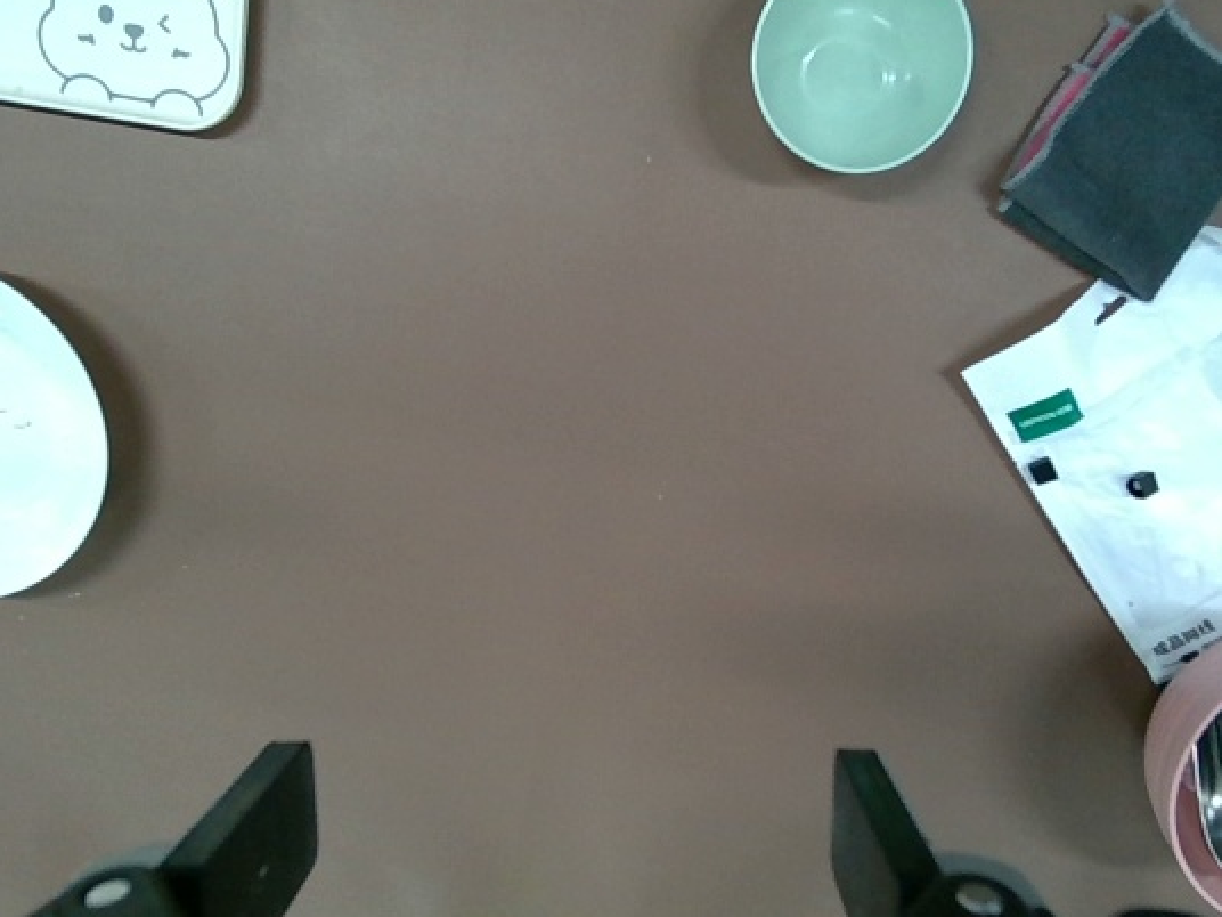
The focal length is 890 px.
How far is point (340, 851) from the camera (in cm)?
64.8
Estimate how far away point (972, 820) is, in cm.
63.4
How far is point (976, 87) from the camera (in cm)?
53.3
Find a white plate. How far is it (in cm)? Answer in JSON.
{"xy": [3, 411], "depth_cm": 57.9}
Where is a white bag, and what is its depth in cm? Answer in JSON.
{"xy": [1184, 427], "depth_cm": 56.8}
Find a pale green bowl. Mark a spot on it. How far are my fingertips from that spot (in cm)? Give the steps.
Where the fingertips would meet: pixel (581, 769), depth ~ 16.4 cm
Pale green bowl: pixel (865, 35), depth ~ 51.6 cm
Forward = object depth - fingertip depth = 51.6 - 16.4 = 35.2 cm
Right of the fingertips ~ 14.3 cm
Down from the fingertips ~ -30.3 cm
Straight-line distance = sqrt(forward**2 + right**2 + down**2) = sqrt(35.2**2 + 14.3**2 + (-30.3)**2) = 48.6 cm
